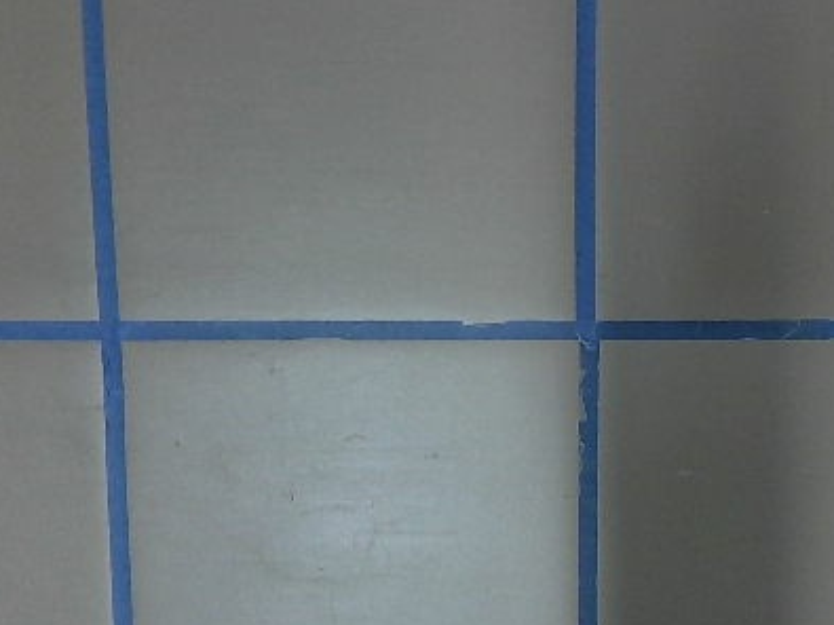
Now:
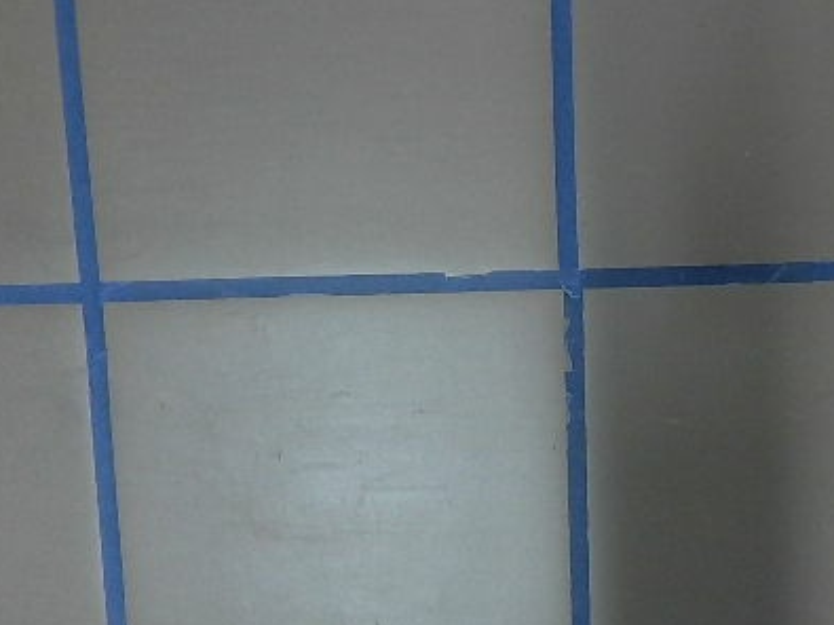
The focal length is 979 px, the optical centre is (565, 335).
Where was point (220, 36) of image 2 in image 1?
[247, 81]
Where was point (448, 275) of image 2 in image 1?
[466, 323]
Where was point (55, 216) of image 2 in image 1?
[77, 254]
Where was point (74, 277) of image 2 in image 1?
[94, 315]
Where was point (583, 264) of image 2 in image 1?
[600, 316]
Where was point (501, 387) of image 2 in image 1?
[514, 435]
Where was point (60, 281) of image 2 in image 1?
[79, 319]
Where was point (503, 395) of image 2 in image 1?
[516, 443]
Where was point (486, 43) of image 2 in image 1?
[510, 95]
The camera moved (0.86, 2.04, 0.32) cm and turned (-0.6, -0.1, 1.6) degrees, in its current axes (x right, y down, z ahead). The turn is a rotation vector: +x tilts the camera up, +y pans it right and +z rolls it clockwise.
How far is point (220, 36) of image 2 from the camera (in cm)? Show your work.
In image 1: (247, 81)
Lens distortion: small
Corrected for the turn = (247, 81) rotated by (0.6, 0.1, -1.6) degrees = (241, 79)
Disparity in y = 79 - 36 = 43 px
Pixels from centre = 79 - 335 = -256 px
Depth = (focal length * move down - pixels from centre * move ahead) / disparity = (979 * 2.04 - (-256) * 0.32) / 43 = (1997.16 - (-81.92)) / 43 = 2079.08 / 43 = 48.4 cm
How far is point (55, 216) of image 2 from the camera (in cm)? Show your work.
In image 1: (77, 254)
Lens distortion: small
Corrected for the turn = (77, 254) rotated by (0.6, 0.1, -1.6) degrees = (77, 257)
Disparity in y = 257 - 216 = 41 px
Pixels from centre = 257 - 335 = -78 px
Depth = (focal length * move down - pixels from centre * move ahead) / disparity = (979 * 2.04 - (-78) * 0.32) / 41 = (1997.16 - (-24.96)) / 41 = 2022.12 / 41 = 49.3 cm
